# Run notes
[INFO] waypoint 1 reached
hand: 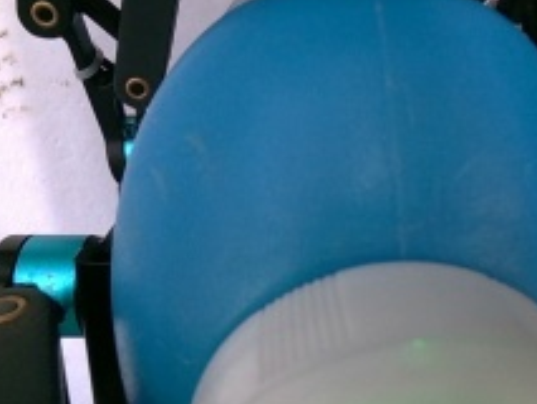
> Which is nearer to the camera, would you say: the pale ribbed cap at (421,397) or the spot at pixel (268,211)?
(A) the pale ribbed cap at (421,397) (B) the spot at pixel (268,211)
(A)
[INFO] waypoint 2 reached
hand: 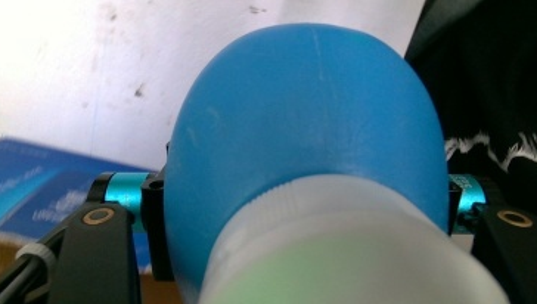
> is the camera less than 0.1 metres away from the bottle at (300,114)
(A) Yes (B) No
(A)
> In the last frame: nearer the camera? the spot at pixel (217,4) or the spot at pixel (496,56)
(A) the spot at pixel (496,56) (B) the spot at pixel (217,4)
(B)
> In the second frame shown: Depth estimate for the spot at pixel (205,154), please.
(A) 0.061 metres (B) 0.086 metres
(B)
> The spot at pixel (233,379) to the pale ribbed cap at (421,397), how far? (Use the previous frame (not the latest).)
0.022 metres
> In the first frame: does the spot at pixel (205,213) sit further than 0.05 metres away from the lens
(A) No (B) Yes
(B)
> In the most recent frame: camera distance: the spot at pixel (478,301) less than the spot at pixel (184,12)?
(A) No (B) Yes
(B)
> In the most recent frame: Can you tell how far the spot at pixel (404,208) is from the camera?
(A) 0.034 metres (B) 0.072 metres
(B)
